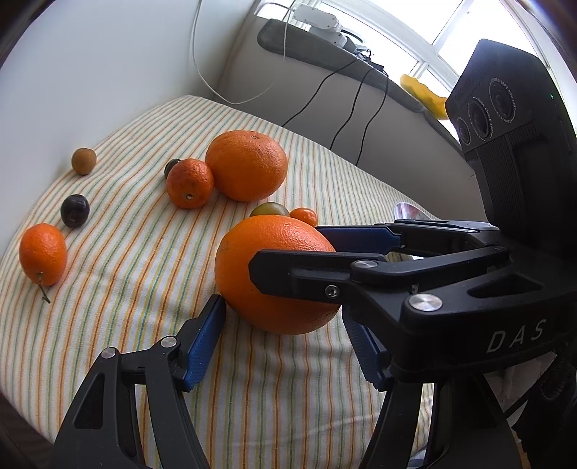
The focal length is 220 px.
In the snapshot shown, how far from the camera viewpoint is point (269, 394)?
10.8cm

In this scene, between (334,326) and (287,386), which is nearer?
(287,386)

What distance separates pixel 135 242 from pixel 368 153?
55.3 centimetres

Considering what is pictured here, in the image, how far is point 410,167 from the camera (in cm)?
52.4

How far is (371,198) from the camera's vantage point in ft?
1.070

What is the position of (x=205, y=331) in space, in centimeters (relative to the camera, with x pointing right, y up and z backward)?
(-3.5, -4.1, -8.8)

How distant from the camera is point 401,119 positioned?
17.03 inches

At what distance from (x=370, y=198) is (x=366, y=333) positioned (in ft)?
0.924

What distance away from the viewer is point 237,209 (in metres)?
0.192

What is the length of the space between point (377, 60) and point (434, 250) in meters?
1.326

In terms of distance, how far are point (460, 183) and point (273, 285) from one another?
0.738 metres

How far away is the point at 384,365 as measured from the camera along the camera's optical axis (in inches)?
2.50

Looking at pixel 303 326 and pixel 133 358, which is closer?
pixel 133 358

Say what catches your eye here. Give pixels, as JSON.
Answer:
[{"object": "blown-out white window panes", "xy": [465, 40]}]

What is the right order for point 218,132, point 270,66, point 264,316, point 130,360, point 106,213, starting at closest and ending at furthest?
point 130,360, point 264,316, point 106,213, point 218,132, point 270,66

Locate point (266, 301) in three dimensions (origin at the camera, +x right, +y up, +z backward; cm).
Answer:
(-0.8, -2.8, -10.0)

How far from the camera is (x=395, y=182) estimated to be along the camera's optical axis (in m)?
0.567

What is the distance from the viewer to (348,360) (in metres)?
0.142
